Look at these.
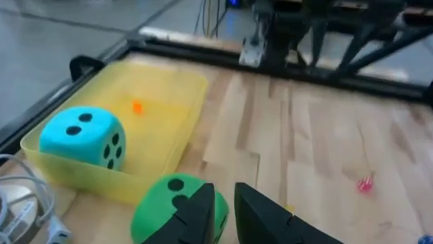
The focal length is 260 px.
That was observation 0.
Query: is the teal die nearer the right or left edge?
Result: left
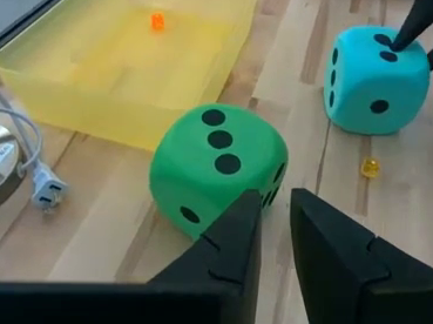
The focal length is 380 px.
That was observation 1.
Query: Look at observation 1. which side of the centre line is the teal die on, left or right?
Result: right
